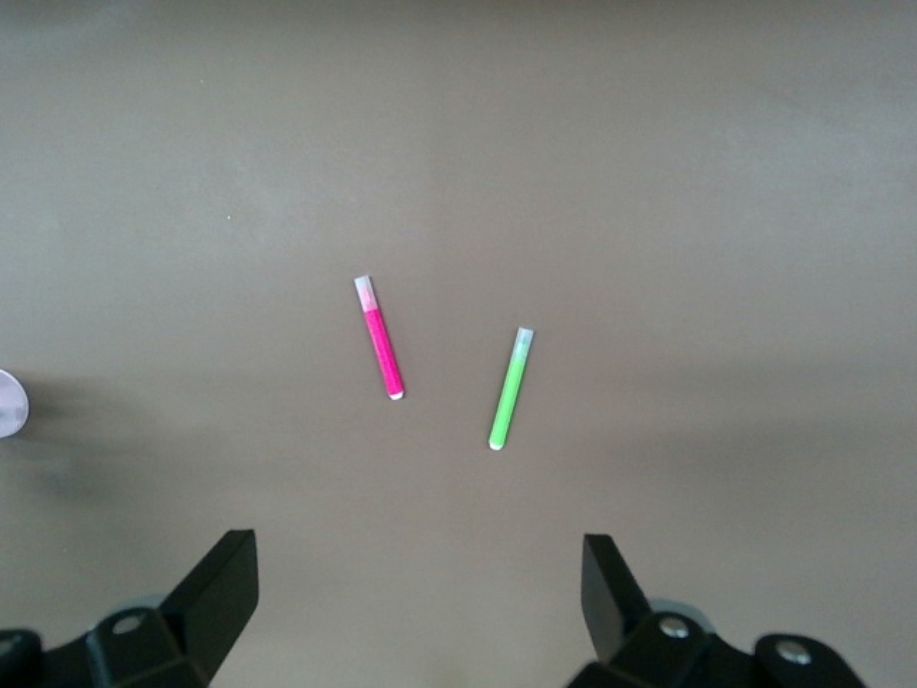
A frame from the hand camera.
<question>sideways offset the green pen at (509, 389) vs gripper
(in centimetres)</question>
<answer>right: 6.3</answer>
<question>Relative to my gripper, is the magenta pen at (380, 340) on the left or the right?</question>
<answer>left</answer>
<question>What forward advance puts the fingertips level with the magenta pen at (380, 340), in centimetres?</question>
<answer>41.7</answer>
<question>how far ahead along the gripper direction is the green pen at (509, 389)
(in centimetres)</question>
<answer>40.9</answer>
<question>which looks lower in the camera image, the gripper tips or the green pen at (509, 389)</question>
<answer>the gripper tips</answer>
